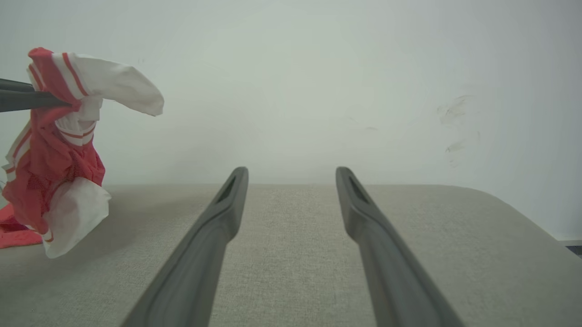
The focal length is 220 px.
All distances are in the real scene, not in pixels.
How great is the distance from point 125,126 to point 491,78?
90.2 centimetres

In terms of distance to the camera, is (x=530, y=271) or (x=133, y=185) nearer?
(x=530, y=271)

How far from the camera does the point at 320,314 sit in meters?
0.20

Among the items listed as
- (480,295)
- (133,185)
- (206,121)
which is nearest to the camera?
(480,295)

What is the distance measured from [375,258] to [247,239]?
9.68 inches

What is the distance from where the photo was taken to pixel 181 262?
0.206 feet

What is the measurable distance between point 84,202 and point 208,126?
13.65 inches

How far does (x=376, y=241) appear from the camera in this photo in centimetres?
7.0

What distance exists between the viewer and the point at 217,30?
48.0 centimetres

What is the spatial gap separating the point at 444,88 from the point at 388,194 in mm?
293

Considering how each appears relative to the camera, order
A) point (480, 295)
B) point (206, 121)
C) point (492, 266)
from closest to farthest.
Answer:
point (480, 295), point (492, 266), point (206, 121)

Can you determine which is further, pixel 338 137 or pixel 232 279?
pixel 338 137

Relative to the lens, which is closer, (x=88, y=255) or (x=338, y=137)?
(x=88, y=255)

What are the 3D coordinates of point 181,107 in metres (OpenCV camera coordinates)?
(-0.276, -0.136, 0.556)

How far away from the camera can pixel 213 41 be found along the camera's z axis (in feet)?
1.60

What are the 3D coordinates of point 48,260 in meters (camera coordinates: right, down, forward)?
(-0.309, 0.127, 0.263)

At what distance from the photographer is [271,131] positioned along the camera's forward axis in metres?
0.56

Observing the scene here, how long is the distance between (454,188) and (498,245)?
0.17 meters

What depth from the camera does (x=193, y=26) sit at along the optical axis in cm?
48.1

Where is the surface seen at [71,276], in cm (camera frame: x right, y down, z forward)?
(-25.3, 13.3, 24.1)

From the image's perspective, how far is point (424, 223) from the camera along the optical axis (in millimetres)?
311

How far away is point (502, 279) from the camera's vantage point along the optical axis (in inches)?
8.86

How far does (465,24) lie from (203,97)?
594 millimetres
